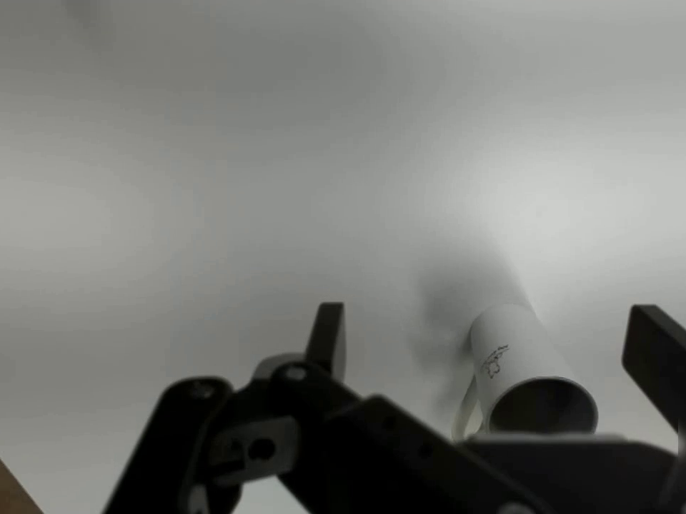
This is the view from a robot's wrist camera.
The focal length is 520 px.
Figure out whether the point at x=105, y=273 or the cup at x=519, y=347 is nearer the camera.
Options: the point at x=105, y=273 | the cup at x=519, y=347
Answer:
the cup at x=519, y=347
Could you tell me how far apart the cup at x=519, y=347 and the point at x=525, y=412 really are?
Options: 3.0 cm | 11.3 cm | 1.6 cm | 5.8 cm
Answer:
5.8 cm
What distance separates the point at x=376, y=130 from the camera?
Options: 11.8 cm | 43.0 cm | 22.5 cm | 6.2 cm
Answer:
43.0 cm
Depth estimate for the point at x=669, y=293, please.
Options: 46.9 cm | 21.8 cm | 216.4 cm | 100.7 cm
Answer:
46.9 cm
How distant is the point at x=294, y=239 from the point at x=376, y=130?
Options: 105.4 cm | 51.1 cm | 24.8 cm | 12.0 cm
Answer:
12.0 cm
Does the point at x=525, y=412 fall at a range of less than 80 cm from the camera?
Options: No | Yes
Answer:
Yes
